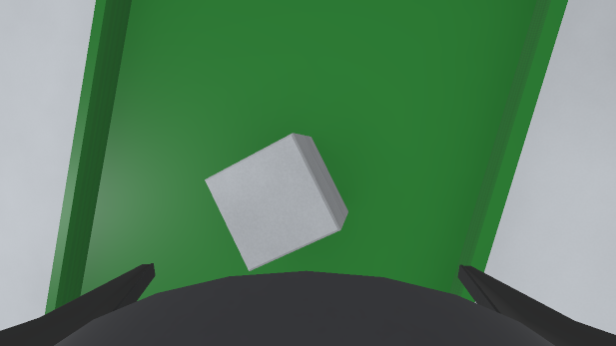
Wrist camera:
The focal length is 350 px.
Of the pair the cube located at (278, 199) and the tray located at (321, 71), the one farther out is the tray.
In this image, the depth of the surface at (322, 25) is roughly 162 mm.
The surface at (276, 128) and the surface at (393, 76) are 60 mm apart.
The surface at (96, 156) sits 183 mm from the camera.
The surface at (276, 128) lies at roughly 169 mm from the camera.
The z-distance from the camera to the surface at (455, 63) is 152 mm.
